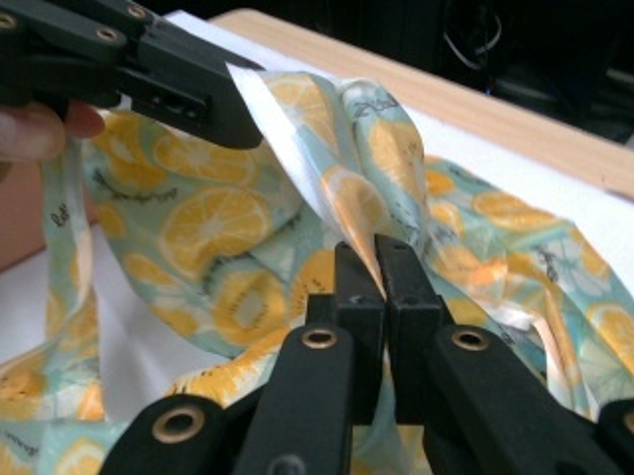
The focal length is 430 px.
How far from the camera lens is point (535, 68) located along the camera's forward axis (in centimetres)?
157.6

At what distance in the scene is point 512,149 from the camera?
36.3 cm

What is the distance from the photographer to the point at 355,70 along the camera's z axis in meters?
0.47

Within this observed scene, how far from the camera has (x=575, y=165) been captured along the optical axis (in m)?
0.35

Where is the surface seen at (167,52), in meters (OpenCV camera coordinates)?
(-0.034, -0.042, 0.097)

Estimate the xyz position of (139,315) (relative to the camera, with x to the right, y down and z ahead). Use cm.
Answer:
(-10.1, 4.5, 24.7)

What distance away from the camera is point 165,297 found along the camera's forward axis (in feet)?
0.65

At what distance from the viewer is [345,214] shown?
0.09 metres

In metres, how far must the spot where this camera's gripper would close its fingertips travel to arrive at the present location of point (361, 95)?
0.06

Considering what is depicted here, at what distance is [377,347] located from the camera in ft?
0.26

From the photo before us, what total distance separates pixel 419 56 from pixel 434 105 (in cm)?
114.7

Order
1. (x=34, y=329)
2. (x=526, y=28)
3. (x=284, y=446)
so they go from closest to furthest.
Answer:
(x=284, y=446), (x=34, y=329), (x=526, y=28)

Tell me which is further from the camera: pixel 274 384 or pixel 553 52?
pixel 553 52

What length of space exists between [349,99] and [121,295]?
0.633ft

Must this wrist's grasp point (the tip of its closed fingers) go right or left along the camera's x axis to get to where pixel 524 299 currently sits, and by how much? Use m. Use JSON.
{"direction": "right", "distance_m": 0.080}

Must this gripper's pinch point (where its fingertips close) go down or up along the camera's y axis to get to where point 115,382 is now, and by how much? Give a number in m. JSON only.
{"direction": "down", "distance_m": 0.066}

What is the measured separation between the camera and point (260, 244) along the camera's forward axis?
179 millimetres

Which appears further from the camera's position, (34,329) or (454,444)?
(34,329)

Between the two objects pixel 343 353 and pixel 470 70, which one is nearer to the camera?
pixel 343 353

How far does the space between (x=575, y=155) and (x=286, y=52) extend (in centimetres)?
32.4

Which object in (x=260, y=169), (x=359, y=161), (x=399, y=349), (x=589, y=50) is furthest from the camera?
(x=589, y=50)

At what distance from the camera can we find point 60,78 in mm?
102

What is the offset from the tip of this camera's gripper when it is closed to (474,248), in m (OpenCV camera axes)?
(0.071, -0.003, 0.109)

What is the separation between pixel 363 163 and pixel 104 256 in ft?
0.71

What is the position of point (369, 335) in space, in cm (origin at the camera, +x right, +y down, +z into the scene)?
(1.0, 1.8, 7.9)

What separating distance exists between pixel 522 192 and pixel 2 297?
13.52 inches

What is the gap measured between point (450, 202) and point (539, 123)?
0.654ft
